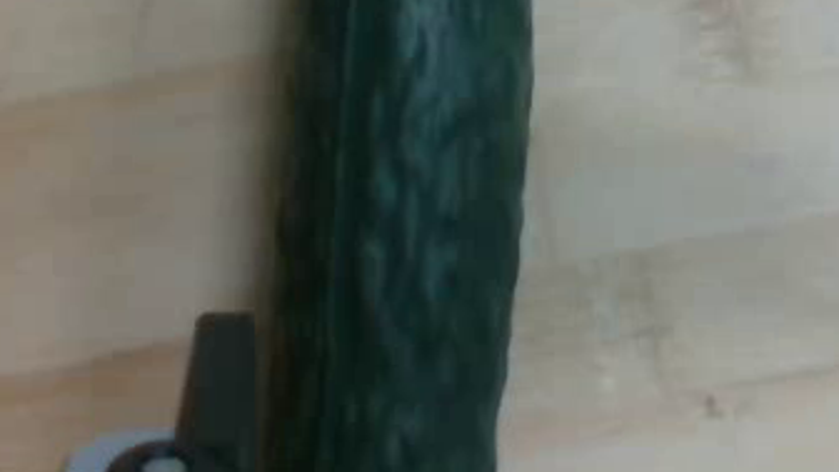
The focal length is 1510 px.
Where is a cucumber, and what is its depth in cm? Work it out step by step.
Position in the image: (413, 61)
Endpoints: (295, 46), (532, 65)
Span in the image = sqrt((532 - 295)**2 + (65 - 46)**2) = 238 px
Actual span ~ 3.8 cm
Depth = focal length * actual span / span in the image = 1510 * 3.8 / 238 = 24.1 cm
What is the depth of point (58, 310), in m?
0.262
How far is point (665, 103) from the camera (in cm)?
26.1
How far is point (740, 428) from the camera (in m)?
0.245
